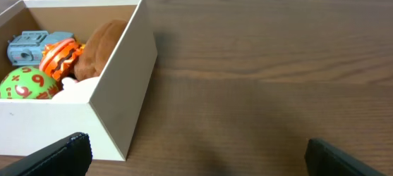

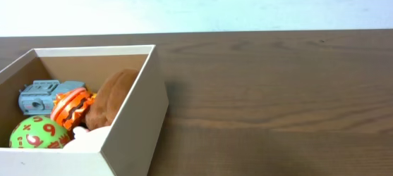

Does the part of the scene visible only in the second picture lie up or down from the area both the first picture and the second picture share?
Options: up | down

up

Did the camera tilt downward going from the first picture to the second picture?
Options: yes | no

no

